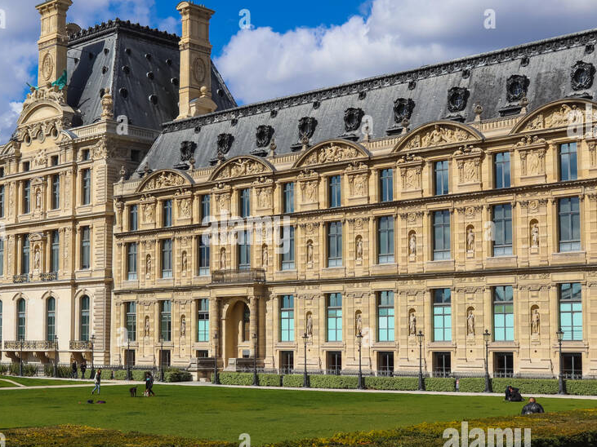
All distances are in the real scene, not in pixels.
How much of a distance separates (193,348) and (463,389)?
1102 inches

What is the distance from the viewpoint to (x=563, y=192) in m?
59.6

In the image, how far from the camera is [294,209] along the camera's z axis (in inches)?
2849

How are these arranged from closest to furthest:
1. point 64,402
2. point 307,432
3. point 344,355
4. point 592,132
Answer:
point 307,432
point 64,402
point 592,132
point 344,355

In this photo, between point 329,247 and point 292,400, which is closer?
point 292,400

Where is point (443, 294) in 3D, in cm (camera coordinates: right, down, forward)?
(1004, 494, 6458)

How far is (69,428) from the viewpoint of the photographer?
17.8m

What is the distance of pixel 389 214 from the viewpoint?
6729 cm

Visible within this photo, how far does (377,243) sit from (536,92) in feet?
50.0

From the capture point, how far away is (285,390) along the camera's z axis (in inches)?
2334

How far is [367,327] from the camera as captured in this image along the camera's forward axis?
67722 millimetres

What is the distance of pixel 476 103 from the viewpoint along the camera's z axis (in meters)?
64.7

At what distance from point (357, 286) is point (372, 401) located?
2129 centimetres

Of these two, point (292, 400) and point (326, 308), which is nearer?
point (292, 400)

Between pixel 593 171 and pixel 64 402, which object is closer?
pixel 64 402

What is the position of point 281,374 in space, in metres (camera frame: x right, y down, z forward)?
(-1.24, 10.98, 66.25)

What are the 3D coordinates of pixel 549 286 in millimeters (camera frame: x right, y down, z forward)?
(15985, 4072, 59665)

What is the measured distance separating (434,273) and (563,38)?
17.8 metres

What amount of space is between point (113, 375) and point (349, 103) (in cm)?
2978

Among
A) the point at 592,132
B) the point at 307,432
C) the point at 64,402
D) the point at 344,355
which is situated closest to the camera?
the point at 307,432

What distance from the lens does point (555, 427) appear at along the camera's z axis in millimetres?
18420

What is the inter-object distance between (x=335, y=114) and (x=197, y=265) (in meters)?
17.5

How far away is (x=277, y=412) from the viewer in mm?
40822
